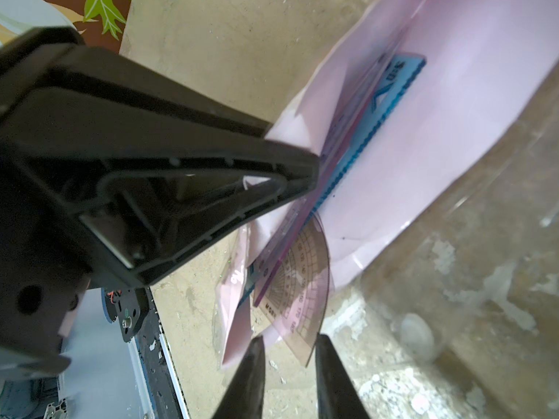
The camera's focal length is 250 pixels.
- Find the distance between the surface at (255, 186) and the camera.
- Maybe 9.3 cm.
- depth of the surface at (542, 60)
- The depth is 8.2 cm.
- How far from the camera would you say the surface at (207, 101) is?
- I'd estimate 8.1 cm.
